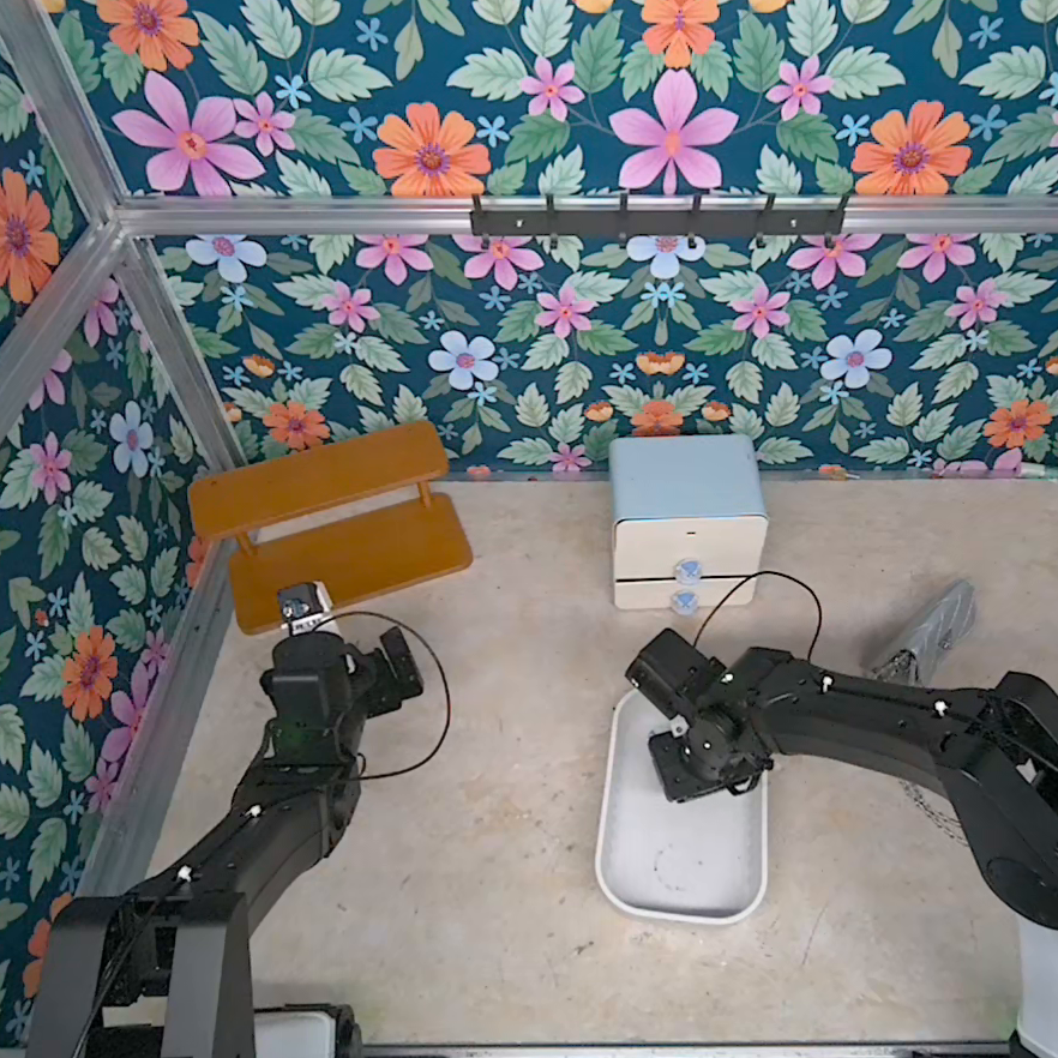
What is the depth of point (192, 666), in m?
1.057
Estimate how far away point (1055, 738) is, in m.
0.530
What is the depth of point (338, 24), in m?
0.815
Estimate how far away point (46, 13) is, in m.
0.809
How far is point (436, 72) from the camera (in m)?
0.847
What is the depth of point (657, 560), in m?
1.017
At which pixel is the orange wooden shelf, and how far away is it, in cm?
(426, 539), 116.1 cm
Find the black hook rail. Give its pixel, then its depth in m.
(770, 220), 0.936 m
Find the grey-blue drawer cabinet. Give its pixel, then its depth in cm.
(687, 518), 96.4 cm
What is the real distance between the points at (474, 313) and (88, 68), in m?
0.440
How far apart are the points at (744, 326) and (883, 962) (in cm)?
71.9
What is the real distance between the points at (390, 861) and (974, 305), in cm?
91.7
